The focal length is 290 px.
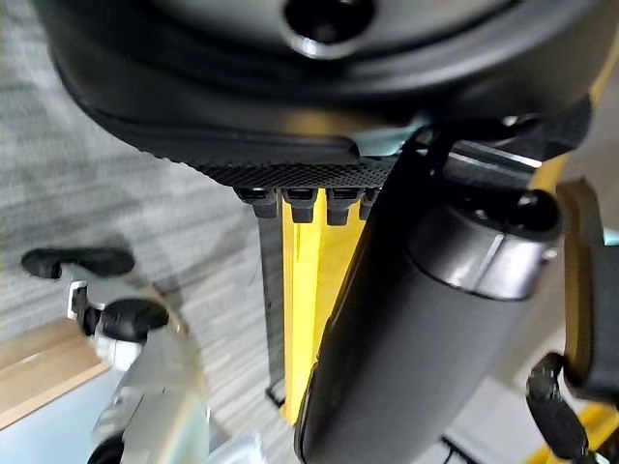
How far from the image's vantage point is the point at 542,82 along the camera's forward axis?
4.2cm

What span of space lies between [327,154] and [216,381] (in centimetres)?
113.9

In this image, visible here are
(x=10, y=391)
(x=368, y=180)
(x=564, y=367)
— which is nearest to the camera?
(x=368, y=180)

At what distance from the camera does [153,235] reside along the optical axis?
67.8 centimetres

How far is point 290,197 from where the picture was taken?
161 mm

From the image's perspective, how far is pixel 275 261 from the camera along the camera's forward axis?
97.6cm

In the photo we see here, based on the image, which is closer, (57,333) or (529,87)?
(529,87)

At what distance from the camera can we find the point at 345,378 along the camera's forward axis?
6.7 cm

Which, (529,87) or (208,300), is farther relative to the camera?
(208,300)

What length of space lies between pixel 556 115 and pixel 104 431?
1.321 feet

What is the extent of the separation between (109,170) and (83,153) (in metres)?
0.05

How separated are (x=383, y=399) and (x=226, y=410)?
1.29m

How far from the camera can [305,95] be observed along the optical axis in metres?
0.05

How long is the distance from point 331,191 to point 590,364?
0.15m

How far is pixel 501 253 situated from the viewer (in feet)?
0.16

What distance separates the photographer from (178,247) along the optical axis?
730mm

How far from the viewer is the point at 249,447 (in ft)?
1.45

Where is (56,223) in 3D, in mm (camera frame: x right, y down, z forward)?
(-503, -37, 551)

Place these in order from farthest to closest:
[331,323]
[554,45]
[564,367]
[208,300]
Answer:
[208,300] > [564,367] > [331,323] > [554,45]

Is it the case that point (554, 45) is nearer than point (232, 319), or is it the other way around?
point (554, 45)

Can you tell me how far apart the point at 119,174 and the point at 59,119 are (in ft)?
0.41

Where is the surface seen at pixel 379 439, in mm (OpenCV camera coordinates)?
(13, 46, 70)

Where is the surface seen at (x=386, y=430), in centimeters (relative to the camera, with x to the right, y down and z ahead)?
(1.4, 4.3, 6.8)
